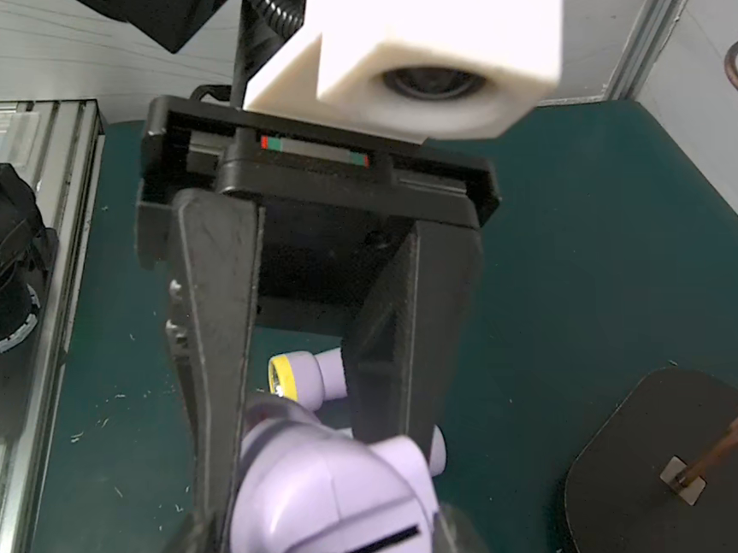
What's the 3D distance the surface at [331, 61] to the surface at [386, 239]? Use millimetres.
75 mm

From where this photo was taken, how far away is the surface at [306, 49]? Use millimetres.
114 mm

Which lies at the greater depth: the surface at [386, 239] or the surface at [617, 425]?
the surface at [617, 425]

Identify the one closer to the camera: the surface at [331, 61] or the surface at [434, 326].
the surface at [331, 61]

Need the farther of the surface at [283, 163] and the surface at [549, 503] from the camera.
the surface at [549, 503]

